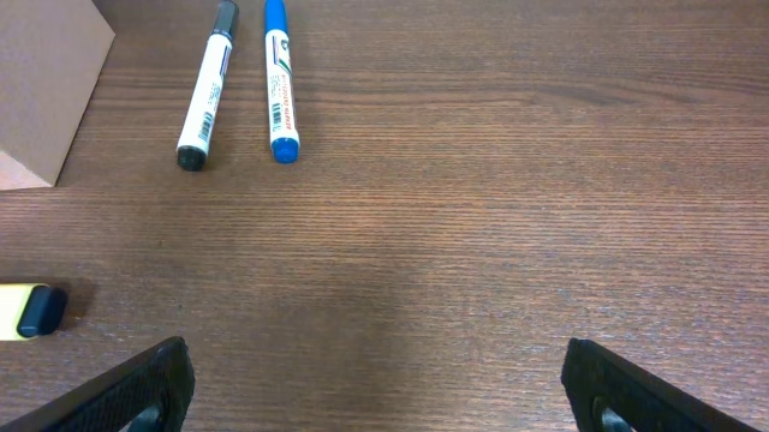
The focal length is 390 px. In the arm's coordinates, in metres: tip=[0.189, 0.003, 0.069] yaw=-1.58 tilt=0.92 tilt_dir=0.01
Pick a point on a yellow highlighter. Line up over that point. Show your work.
Yellow highlighter: at (24, 311)
Spot straight below the gripper: (386, 386)
Gap right in the picture: about -0.162 m
Gap up in the picture: about 0.029 m
Picture right, in the arm's axes = (cos(yaw), sin(yaw)) = (cos(-1.58), sin(-1.58)) = (-0.009, -1.000)
Picture up, in the arm's axes = (-sin(yaw), cos(yaw)) = (1.000, -0.009)
Move = gap right * picture right + gap up * picture up = -0.162 * (-0.009, -1.000) + 0.029 * (1.000, -0.009) = (0.030, 0.162) m
Target = tip + move = (0.189, 0.003) + (0.030, 0.162) = (0.219, 0.165) m
Distance to move = sqrt(0.030^2 + 0.162^2) = 0.165 m
Lined up before moving (within 0.02 m)? 0.165 >= 0.02, so no
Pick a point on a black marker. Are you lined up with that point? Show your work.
Black marker: at (206, 88)
Spot straight below the gripper: (386, 386)
Gap right in the picture: about -0.109 m
Gap up in the picture: about 0.163 m
Picture right, in the arm's axes = (cos(yaw), sin(yaw)) = (cos(-1.58), sin(-1.58)) = (-0.009, -1.000)
Picture up, in the arm's axes = (-sin(yaw), cos(yaw)) = (1.000, -0.009)
Move = gap right * picture right + gap up * picture up = -0.109 * (-0.009, -1.000) + 0.163 * (1.000, -0.009) = (0.164, 0.108) m
Target = tip + move = (0.189, 0.003) + (0.164, 0.108) = (0.353, 0.111) m
Distance to move = sqrt(0.164^2 + 0.108^2) = 0.196 m
Lined up (within 0.02 m)? 0.196 >= 0.02, so no
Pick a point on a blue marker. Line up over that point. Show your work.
Blue marker: at (280, 83)
Spot straight below the gripper: (386, 386)
Gap right in the picture: about -0.063 m
Gap up in the picture: about 0.163 m
Picture right, in the arm's axes = (cos(yaw), sin(yaw)) = (cos(-1.58), sin(-1.58)) = (-0.009, -1.000)
Picture up, in the arm's axes = (-sin(yaw), cos(yaw)) = (1.000, -0.009)
Move = gap right * picture right + gap up * picture up = -0.063 * (-0.009, -1.000) + 0.163 * (1.000, -0.009) = (0.164, 0.062) m
Target = tip + move = (0.189, 0.003) + (0.164, 0.062) = (0.353, 0.065) m
Distance to move = sqrt(0.164^2 + 0.062^2) = 0.175 m
Lined up before moving (within 0.02 m)? 0.175 >= 0.02, so no
